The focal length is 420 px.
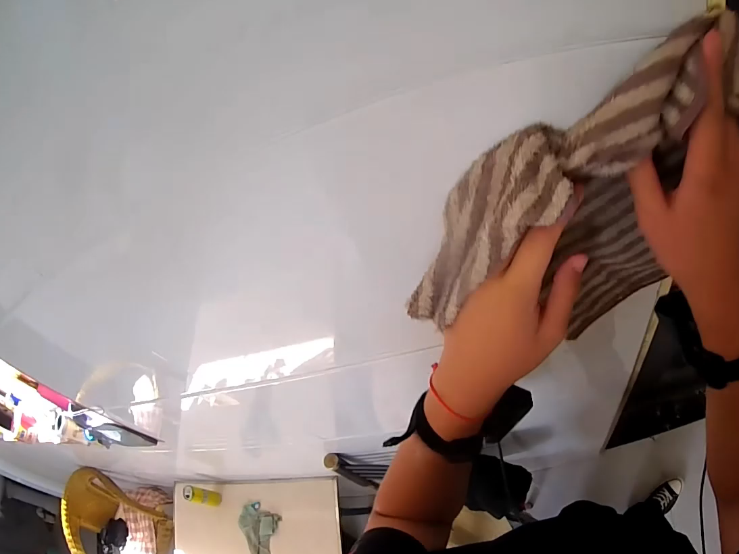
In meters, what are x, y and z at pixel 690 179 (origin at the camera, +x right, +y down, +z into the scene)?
(0.175, -0.058, 0.175)

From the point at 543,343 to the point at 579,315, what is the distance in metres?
0.14

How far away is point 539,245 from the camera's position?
0.23 metres

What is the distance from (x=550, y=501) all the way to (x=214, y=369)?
4.454 ft

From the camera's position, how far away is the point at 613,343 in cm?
123.3

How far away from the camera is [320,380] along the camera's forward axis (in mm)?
1386

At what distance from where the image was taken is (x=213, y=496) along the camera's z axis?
1.25 metres

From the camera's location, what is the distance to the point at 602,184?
9.84 inches

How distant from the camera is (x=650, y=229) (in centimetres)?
20.7

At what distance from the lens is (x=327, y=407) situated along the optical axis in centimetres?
131.6

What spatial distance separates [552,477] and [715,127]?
1501mm

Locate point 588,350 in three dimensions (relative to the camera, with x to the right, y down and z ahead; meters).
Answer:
(0.774, 0.264, 1.316)

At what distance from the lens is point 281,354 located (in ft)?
5.15

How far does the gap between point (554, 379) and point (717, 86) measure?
4.555ft

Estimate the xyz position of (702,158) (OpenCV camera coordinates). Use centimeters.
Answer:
(17.6, -6.9, 16.5)

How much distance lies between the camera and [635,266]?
0.32m
